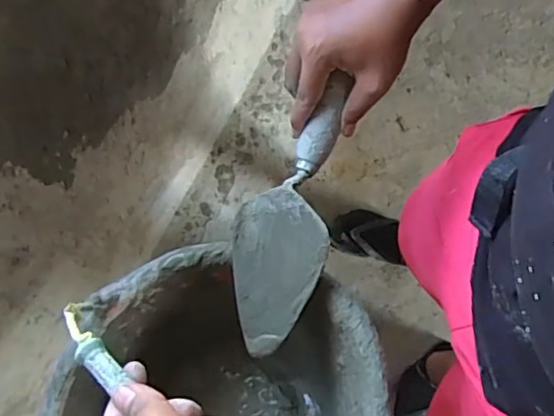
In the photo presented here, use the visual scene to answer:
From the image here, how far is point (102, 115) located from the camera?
813 millimetres

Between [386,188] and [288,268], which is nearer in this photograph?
[288,268]

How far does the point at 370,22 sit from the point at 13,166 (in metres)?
0.451

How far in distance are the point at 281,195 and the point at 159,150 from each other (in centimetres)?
60.8

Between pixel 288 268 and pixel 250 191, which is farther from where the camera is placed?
pixel 250 191

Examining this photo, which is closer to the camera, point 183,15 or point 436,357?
point 183,15

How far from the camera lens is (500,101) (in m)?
1.412

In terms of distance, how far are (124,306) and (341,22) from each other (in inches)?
12.23

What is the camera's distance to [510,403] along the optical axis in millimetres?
424

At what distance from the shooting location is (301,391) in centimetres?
65.9

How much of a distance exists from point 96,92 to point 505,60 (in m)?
1.071

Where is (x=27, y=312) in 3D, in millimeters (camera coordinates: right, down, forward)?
(-368, 155, 862)

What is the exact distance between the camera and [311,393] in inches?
25.66

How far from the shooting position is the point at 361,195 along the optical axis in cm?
137.4

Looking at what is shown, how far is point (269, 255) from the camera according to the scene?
517 mm

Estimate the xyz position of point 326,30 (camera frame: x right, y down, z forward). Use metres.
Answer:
(0.039, -0.143, 0.463)

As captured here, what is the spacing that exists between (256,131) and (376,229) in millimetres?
362

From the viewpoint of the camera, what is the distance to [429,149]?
1.389m

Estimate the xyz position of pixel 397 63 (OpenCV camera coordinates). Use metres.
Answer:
(0.098, -0.118, 0.467)

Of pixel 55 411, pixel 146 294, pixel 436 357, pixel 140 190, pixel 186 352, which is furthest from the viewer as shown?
pixel 436 357

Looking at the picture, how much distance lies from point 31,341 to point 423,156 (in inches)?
37.00

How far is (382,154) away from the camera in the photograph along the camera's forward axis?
1.387 meters

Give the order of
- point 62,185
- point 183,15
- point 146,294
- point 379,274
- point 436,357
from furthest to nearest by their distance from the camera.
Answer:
1. point 379,274
2. point 436,357
3. point 183,15
4. point 62,185
5. point 146,294
